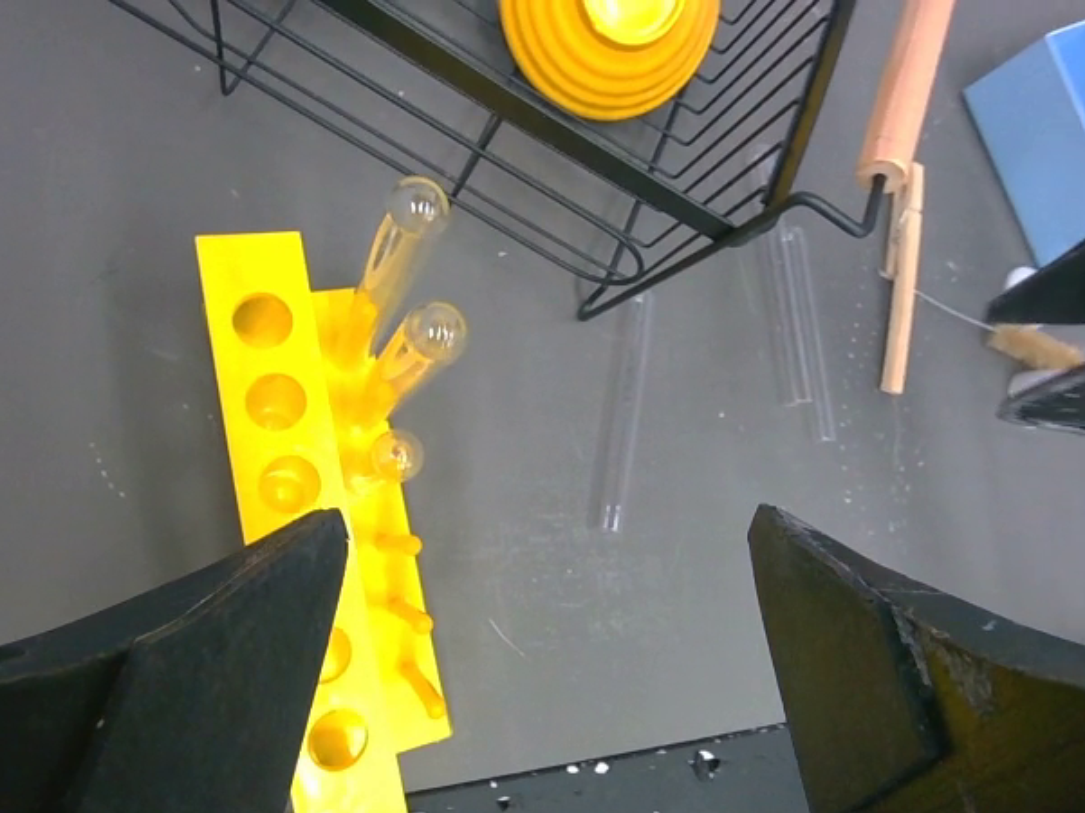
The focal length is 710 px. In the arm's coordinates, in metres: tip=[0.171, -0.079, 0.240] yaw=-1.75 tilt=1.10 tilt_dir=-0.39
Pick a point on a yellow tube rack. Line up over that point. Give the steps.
Yellow tube rack: pixel (287, 450)
Where the gripper would land: (387, 550)
Error right in the picture ≈ -0.050 m
Error up in the picture ≈ 0.035 m
Picture right, in the arm's axes = (cos(yaw), sin(yaw)) = (cos(-1.75), sin(-1.75)) = (-0.178, -0.984)
Picture up, in the arm's axes = (-sin(yaw), cos(yaw)) = (0.984, -0.178)
Move = error right · picture right + error up · picture up = -0.050 · (-0.178, -0.984) + 0.035 · (0.984, -0.178) = (0.043, 0.043) m
New position = tip + move = (0.171, -0.079) + (0.043, 0.043) = (0.214, -0.036) m
Length of the move = √(0.043² + 0.043²) = 0.061 m
Lined up before the move (within 0.02 m)? 0.061 ≥ 0.02, so no
